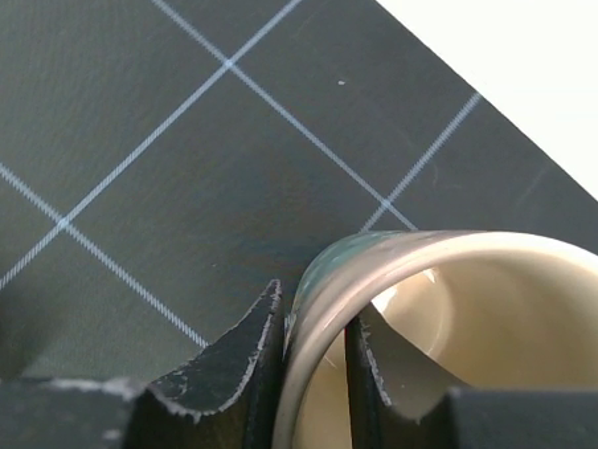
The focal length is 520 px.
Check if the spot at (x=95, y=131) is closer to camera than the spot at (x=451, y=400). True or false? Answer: false
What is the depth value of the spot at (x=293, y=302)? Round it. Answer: 24 centimeters
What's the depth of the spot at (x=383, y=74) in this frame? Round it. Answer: 27 centimeters
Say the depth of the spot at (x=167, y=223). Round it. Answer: 24 centimeters
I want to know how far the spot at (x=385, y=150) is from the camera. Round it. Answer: 27 centimeters
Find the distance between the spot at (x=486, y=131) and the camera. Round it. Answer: 28 centimeters
